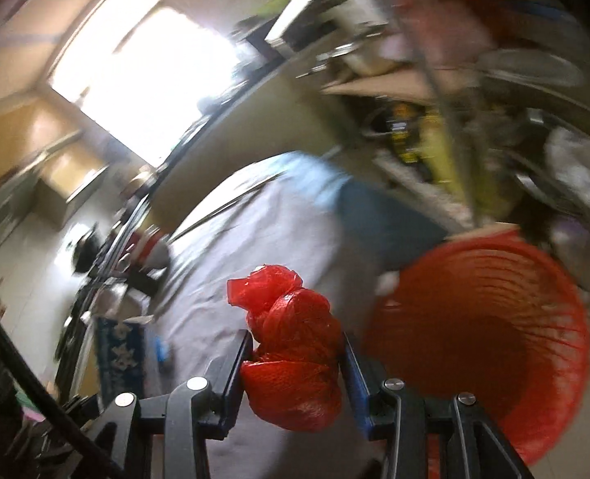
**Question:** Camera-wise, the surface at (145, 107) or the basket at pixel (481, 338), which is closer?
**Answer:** the basket at pixel (481, 338)

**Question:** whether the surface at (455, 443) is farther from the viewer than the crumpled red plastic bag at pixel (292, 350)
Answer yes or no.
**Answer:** no

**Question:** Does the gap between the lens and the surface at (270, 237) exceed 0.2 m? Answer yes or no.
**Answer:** yes

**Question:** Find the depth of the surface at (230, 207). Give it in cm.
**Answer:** about 57.7 cm

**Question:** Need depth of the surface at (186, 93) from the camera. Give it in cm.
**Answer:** about 169.5 cm

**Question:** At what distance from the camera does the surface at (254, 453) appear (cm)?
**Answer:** about 17.2 cm

